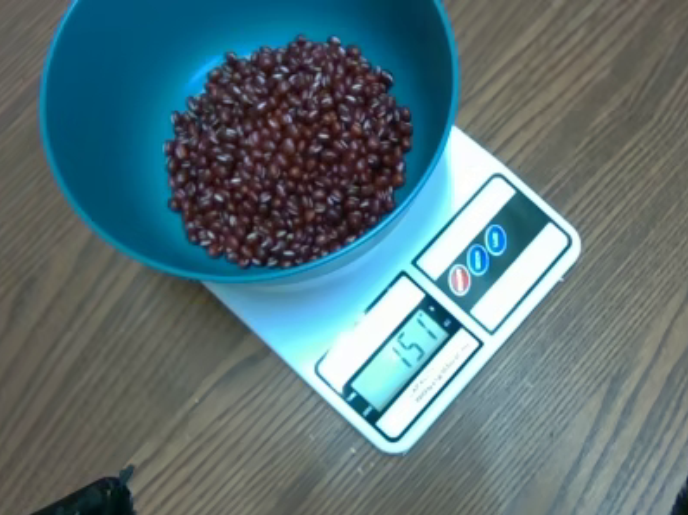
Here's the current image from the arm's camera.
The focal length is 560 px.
1. remaining TCP advance to the bowl at (x=135, y=52) (centimeters)?
The bowl at (x=135, y=52) is 21.5 cm ahead.
2. Calculate the end-effector-frame translation, excluding approach, that aligns the gripper with the bowl at (x=135, y=52). In centimeters, please.
12.8 cm to the left and 6.7 cm up.
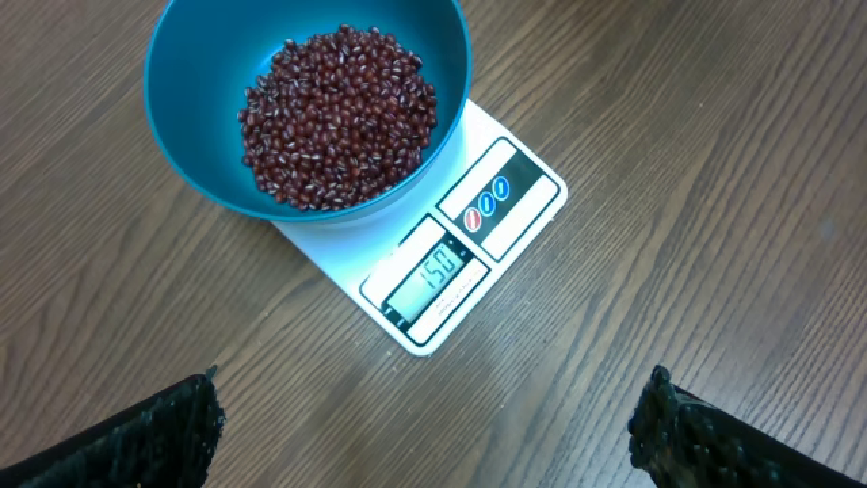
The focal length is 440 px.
3. remaining TCP advance to the bowl at (x=218, y=38) (centimeters)?
The bowl at (x=218, y=38) is 21.5 cm ahead.
4. Calculate the end-effector-frame translation, excluding approach, that aligns the gripper with the bowl at (x=218, y=38). In centimeters, please.
12.8 cm to the left and 6.8 cm up.
